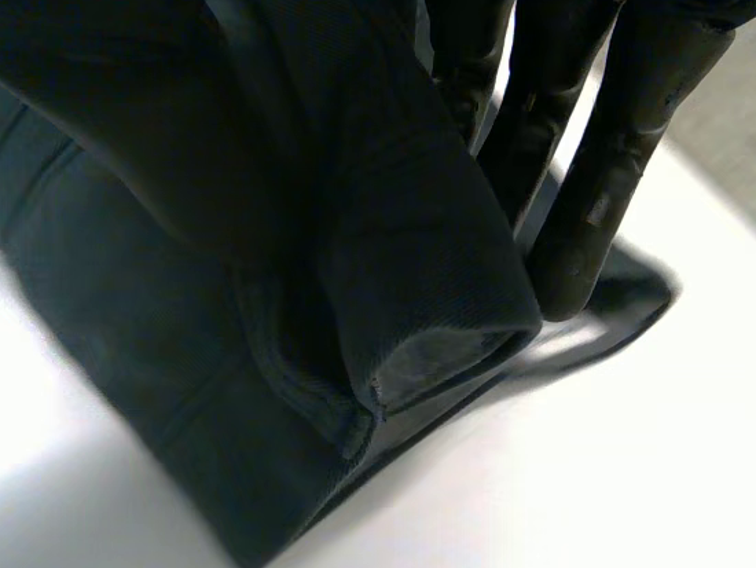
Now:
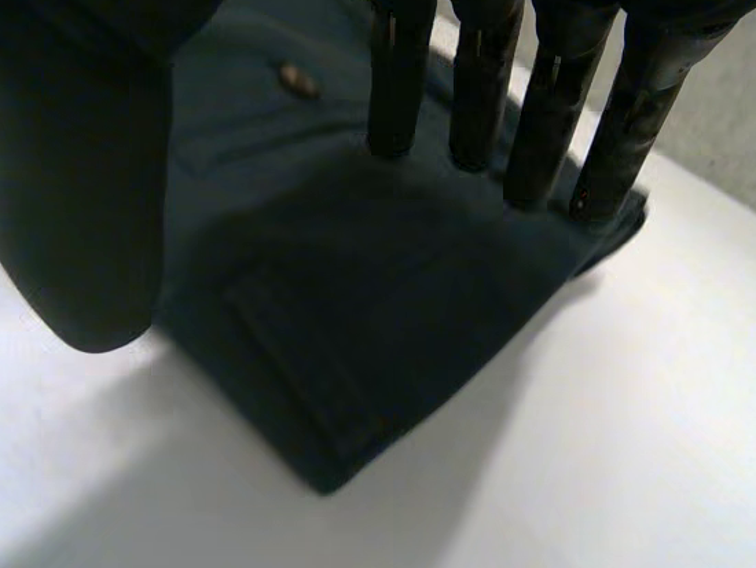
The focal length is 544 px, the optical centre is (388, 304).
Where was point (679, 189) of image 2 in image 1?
out of view
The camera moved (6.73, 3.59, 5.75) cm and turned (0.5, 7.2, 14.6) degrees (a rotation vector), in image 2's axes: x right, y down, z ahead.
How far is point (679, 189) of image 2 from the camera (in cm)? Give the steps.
In image 1: out of view, so can't triangulate
Depth by eye ≈ 52.6 cm
